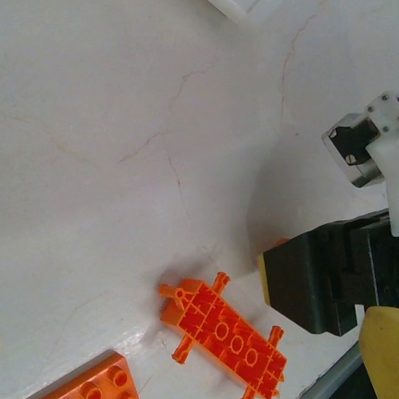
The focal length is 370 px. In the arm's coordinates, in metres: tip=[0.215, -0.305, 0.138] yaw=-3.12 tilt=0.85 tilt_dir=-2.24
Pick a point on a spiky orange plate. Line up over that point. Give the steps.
Spiky orange plate: at (227, 327)
Spot straight below the gripper: (44, 292)
Error right in the image ≈ 0.106 m
Error up in the image ≈ -0.026 m
Image right, in the arm's axes = (cos(yaw), sin(yaw)) = (cos(-3.12), sin(-3.12)) = (-1.000, -0.022)
Image up, in the arm's axes = (-sin(yaw), cos(yaw)) = (0.022, -1.000)
Move = error right * image right + error up * image up = 0.106 * (-1.000, -0.022) + (-0.026) * (0.022, -1.000) = (-0.107, 0.024) m
New position = tip + move = (0.215, -0.305) + (-0.107, 0.024) = (0.108, -0.281) m
Distance to move = sqrt((-0.107)^2 + 0.024^2) = 0.110 m
Already lined up (within 0.02 m)? 0.110 >= 0.02, so no
